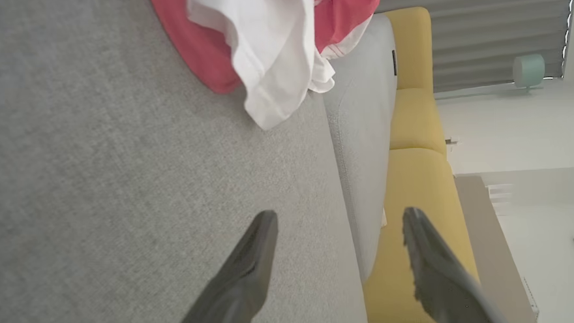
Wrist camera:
Q1. Is pixel (x=62, y=265) further away from the camera than pixel (x=156, y=219)? Yes or no?
A1. no

Q2. Is the separation between pixel (x=436, y=245) and the camera under 0.2 metres? Yes or no?
A2. yes

Q3. Please determine whether pixel (x=459, y=91) is closer to the camera than pixel (x=347, y=162). Yes or no?
A3. no

Q4. Ranking pixel (x=87, y=47) and pixel (x=317, y=299) by distance from the camera, which comes out farther?
A4. pixel (x=317, y=299)

Q5. Compute the norm of the vector from pixel (x=317, y=299) to pixel (x=156, y=219). [meters] No need to be exact.
A5. 0.20

